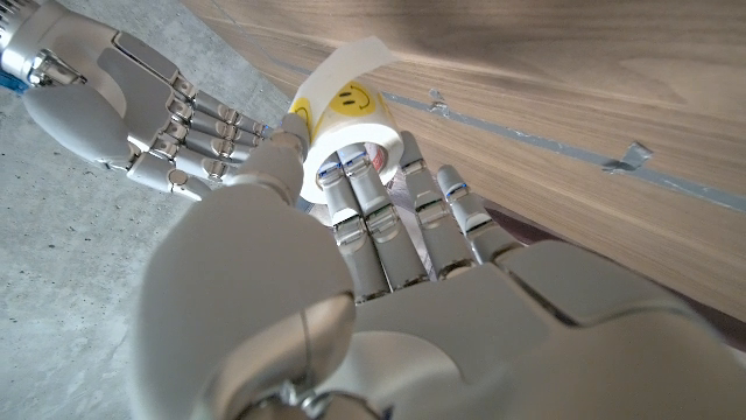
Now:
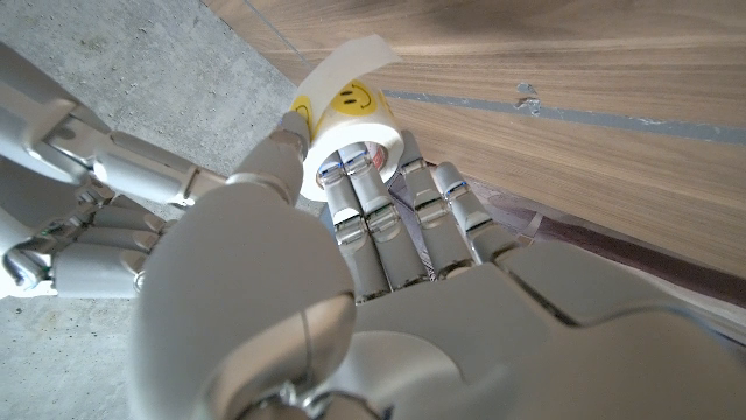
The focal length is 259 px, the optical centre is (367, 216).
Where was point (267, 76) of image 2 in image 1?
[207, 43]
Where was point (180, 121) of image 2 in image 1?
hidden
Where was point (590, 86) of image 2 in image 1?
[478, 101]
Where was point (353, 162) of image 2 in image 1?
moved
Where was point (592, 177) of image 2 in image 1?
[496, 171]
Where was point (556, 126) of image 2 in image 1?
[463, 128]
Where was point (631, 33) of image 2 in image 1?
[494, 66]
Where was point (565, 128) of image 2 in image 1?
[470, 131]
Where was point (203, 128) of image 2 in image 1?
hidden
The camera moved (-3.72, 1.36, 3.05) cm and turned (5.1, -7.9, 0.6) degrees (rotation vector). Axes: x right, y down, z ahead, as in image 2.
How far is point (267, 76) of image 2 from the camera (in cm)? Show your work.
In image 1: (207, 43)
Lens distortion: small, but non-square pixels can throw off triangulation
Depth ~ 67.5 cm
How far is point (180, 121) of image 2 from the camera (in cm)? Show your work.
In image 1: hidden, so can't triangulate
Depth ~ 59.7 cm
